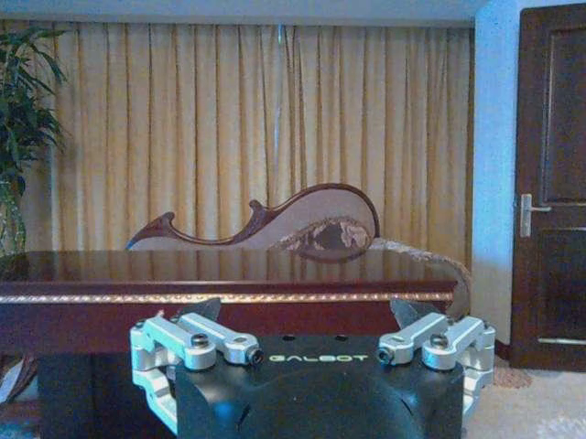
What is the distance between the camera and pixel [425, 176]? Reply in plain English. -> The distance from the camera to pixel [425, 176] is 2.85 metres.
How far away from the viewer does pixel [37, 68] sit? Reply in plain English. -> In camera coordinates, pixel [37, 68] has a depth of 2.70 metres.
Pixel [495, 283] closer than pixel [394, 106]? -> Yes
